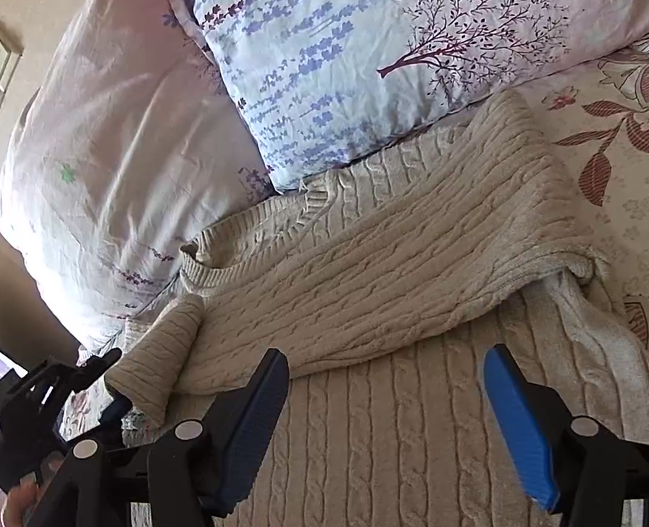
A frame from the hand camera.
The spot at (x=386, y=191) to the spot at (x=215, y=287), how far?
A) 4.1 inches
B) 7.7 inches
B
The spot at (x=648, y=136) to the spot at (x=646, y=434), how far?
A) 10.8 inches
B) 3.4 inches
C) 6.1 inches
C
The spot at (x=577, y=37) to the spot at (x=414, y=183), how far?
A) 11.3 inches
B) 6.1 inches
B
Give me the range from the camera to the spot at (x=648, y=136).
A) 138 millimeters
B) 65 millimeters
A
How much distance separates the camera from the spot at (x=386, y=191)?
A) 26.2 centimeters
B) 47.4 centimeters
A
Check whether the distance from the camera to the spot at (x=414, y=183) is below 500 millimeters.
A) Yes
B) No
A
